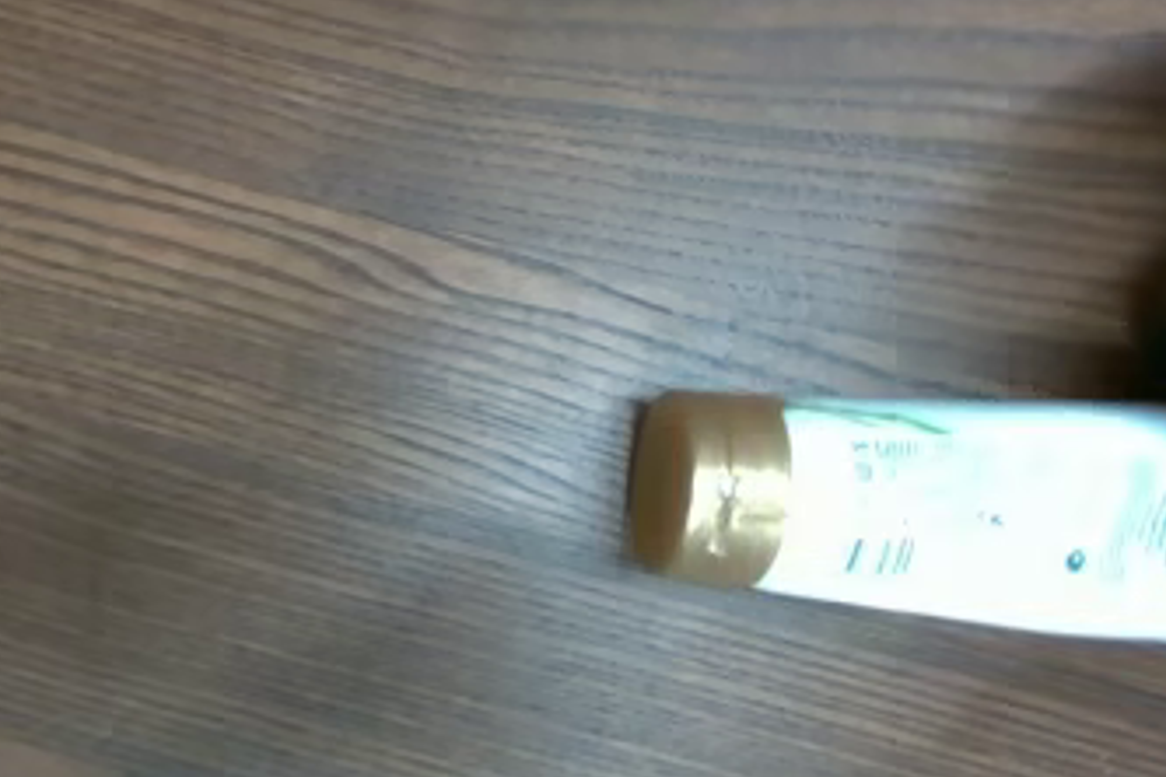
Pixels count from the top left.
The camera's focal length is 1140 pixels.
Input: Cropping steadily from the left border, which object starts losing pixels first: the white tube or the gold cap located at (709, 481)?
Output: The gold cap
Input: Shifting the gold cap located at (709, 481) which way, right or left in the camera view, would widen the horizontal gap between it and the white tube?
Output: Left
